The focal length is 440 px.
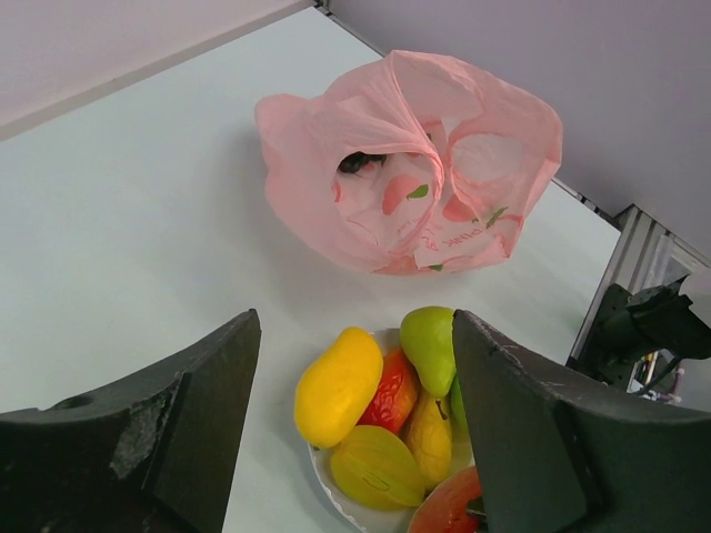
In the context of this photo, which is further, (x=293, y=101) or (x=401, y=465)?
(x=293, y=101)

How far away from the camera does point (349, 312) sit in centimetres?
52.1

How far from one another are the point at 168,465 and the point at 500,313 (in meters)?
0.550

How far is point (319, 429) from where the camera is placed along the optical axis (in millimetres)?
368

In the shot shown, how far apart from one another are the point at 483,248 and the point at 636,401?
446 mm

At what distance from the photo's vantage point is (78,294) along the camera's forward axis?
445mm

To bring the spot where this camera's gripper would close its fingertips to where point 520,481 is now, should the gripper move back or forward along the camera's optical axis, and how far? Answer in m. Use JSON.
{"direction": "back", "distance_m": 0.059}

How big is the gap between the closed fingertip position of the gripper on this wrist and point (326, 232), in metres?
0.239

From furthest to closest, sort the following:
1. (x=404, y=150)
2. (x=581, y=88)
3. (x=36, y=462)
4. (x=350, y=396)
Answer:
(x=581, y=88) > (x=350, y=396) > (x=404, y=150) > (x=36, y=462)

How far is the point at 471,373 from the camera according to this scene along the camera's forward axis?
12.8 cm

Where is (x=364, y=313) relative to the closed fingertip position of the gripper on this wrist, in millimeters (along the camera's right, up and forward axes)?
(8, -35, 376)

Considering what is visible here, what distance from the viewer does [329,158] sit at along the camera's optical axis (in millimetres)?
345

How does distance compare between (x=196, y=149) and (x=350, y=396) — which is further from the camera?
(x=196, y=149)

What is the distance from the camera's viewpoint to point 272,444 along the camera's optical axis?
426mm

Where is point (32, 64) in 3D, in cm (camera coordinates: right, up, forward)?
(-38.9, 24.4, 51.2)

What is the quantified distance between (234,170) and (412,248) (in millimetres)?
318

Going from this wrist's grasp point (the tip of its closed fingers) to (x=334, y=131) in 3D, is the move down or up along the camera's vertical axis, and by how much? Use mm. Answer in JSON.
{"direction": "up", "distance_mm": 123}

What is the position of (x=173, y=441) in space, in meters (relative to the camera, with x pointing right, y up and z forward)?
(-0.036, -0.033, 0.083)

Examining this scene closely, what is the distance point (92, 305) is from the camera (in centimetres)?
44.3

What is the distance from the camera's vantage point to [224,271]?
19.77 inches

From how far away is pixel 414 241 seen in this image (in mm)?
362

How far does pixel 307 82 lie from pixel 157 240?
0.372 meters

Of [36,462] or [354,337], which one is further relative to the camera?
[354,337]

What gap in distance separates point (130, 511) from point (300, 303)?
440 millimetres

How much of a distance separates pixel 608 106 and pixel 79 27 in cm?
77.0

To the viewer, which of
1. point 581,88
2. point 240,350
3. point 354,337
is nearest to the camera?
point 240,350

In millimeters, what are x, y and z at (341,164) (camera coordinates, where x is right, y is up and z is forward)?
(-25, 147, 609)
